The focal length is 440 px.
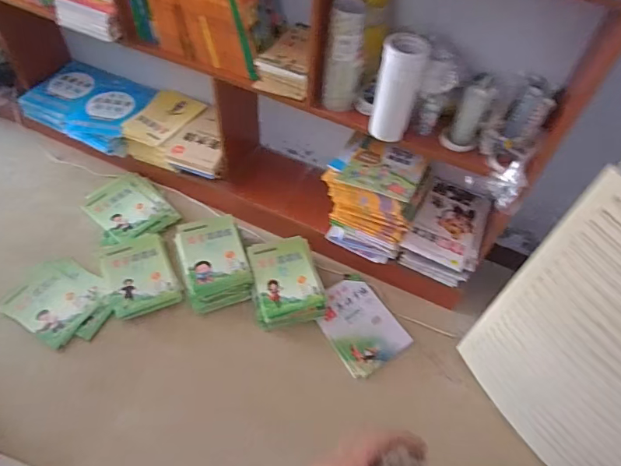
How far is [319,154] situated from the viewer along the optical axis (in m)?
1.768

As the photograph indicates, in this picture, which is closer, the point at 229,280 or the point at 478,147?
the point at 478,147

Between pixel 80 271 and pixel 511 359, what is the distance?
54.31 inches

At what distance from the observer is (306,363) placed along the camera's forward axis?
4.796 feet

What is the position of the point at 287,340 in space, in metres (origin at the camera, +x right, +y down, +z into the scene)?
(-0.076, 0.357, 1.481)

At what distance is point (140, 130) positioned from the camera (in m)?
1.669

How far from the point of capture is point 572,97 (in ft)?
3.278

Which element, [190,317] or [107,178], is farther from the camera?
[107,178]

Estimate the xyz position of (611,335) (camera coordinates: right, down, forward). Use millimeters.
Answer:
(643, 219, 933)

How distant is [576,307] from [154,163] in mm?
1414

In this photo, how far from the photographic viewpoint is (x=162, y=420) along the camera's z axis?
1.348m

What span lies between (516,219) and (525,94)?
2.172 ft

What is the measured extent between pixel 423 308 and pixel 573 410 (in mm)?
584

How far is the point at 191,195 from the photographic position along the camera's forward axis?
1.767 m

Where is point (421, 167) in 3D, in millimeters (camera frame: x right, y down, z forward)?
(357, -212, 1414)

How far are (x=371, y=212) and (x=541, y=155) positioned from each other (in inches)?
18.54

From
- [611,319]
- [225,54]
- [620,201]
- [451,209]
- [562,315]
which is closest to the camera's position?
[620,201]

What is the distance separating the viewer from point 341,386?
1.422 meters

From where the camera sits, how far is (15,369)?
1.321 meters

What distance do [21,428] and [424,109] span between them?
139.4 centimetres

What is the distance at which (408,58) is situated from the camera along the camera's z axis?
100.7 centimetres

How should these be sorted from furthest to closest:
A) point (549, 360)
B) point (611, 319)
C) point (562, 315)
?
point (549, 360) > point (562, 315) > point (611, 319)

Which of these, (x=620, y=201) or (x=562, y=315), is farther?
(x=562, y=315)
